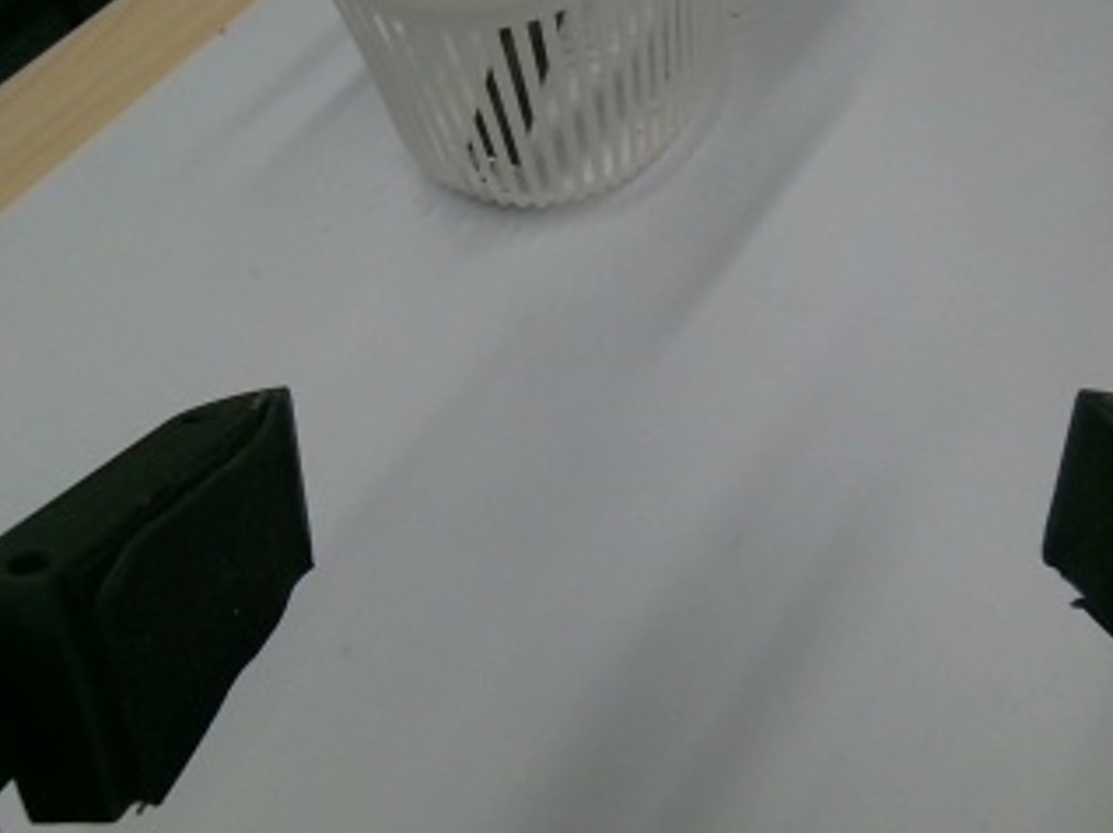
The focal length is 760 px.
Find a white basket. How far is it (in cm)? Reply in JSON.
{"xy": [544, 85], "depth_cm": 21.3}
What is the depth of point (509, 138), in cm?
23.5
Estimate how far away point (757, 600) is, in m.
0.205
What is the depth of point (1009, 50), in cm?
28.4
